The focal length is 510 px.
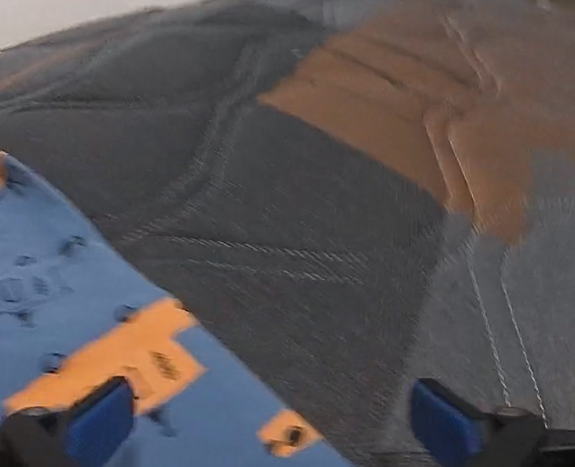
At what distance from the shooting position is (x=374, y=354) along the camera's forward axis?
0.227m

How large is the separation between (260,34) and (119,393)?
544 millimetres

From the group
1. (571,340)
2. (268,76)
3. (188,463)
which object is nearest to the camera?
(188,463)

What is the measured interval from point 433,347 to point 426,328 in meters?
0.012

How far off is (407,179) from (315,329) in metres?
0.151

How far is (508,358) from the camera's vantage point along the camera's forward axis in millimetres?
227

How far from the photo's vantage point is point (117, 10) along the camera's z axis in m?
1.482

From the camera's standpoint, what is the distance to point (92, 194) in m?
0.322

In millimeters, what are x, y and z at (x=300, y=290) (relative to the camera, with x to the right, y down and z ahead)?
(7, 29, 258)

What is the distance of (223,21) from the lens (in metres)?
0.624

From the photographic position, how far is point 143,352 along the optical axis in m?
0.206

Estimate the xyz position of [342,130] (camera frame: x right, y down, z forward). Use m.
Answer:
(0.043, -0.081, 0.397)

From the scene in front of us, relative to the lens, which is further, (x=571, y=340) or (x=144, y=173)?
(x=144, y=173)

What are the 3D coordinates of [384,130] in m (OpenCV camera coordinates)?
(0.077, -0.082, 0.399)

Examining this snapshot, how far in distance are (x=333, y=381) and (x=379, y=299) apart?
0.057 meters

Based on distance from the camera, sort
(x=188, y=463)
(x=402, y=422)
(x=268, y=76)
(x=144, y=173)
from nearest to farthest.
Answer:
(x=188, y=463) → (x=402, y=422) → (x=144, y=173) → (x=268, y=76)

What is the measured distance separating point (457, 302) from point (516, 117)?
26.9 cm

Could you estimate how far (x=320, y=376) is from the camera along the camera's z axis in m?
0.217

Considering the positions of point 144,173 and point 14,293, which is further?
point 144,173

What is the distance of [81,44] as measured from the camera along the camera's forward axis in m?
0.570

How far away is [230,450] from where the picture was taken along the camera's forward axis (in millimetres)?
174

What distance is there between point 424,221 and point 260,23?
1.395 feet

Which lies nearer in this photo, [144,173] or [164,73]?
[144,173]
